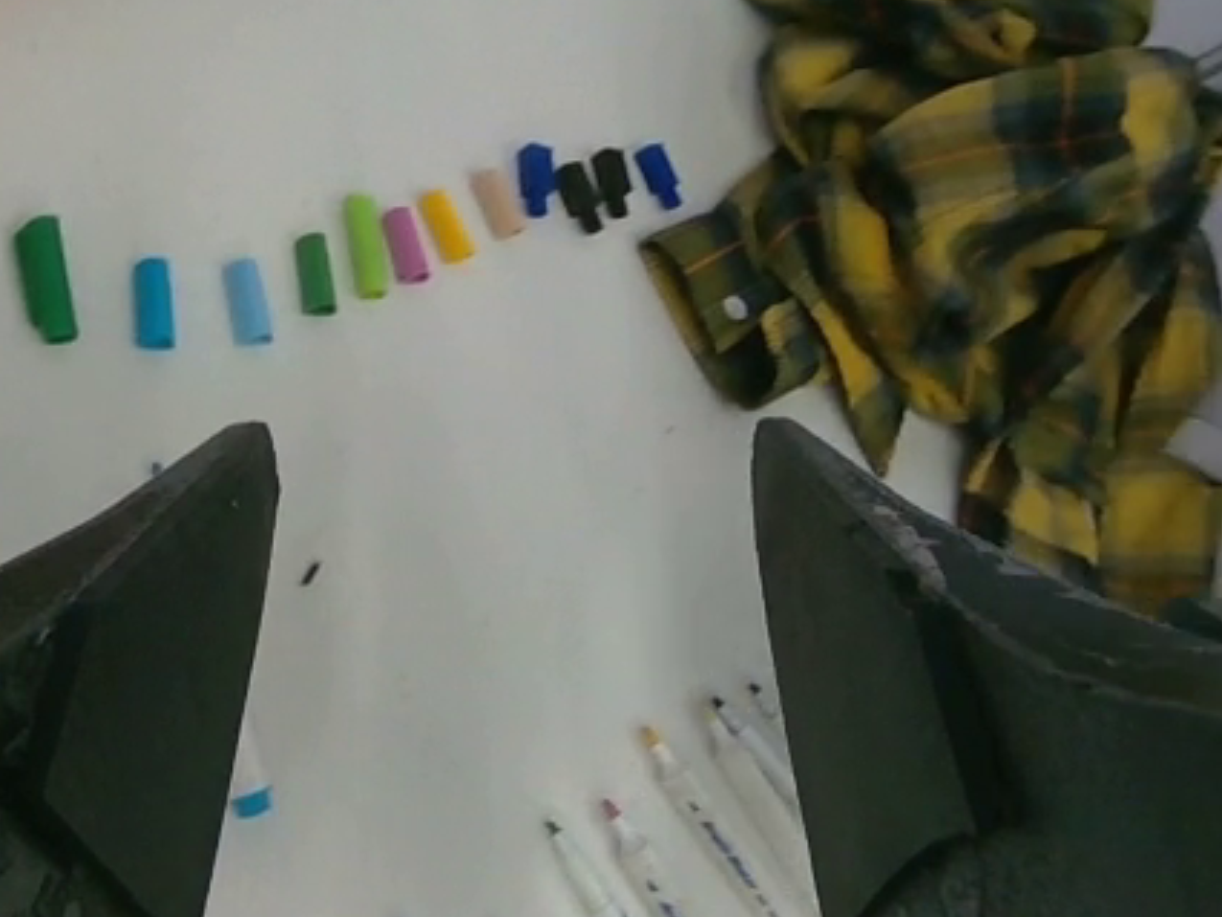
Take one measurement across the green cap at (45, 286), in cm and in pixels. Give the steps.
Real size: about 4.1 cm
Endpoints: (34, 220), (56, 342)
Size in pixels = sqrt((56 - 34)^2 + (342 - 220)^2) = 124 px
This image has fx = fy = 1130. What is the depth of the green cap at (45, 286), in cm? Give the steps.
Depth = focal length * real size / size in pixels = 1130 * 4.1 / 124 = 37.4 cm
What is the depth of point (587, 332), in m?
0.50
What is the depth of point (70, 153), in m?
0.39
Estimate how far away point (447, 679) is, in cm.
39.1
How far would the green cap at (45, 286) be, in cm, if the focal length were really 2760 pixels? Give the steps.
Depth = focal length * real size / size in pixels = 2760 * 4.1 / 124 = 91.3 cm
